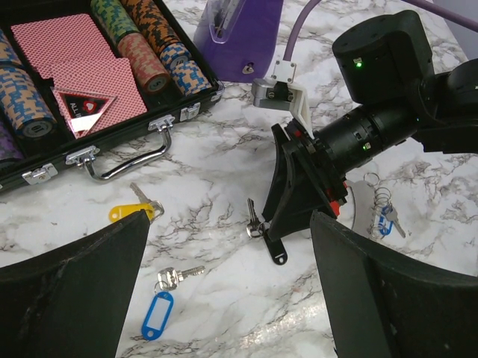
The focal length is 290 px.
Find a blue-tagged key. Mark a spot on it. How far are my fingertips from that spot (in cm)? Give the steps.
Where the fingertips would meet: at (228, 219), depth ≈ 14.9 cm
Blue-tagged key: at (157, 318), depth ≈ 30.6 cm
Ahead = object depth − fingertip depth = 30.6 − 14.9 = 15.7 cm
Right of the fingertips ≈ -8.2 cm
Down from the fingertips ≈ 12.5 cm
Straight-line distance = √(ahead² + right² + down²) = √(15.7² + (-8.2)² + 12.5²) = 21.7 cm
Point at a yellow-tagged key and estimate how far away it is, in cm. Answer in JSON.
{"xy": [122, 209], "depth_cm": 33.2}
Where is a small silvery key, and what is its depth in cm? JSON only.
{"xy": [157, 205], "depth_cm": 34.9}
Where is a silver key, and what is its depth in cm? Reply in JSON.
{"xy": [169, 277], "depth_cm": 32.5}
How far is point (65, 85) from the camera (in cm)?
33.8
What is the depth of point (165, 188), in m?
0.360
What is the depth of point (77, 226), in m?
0.315
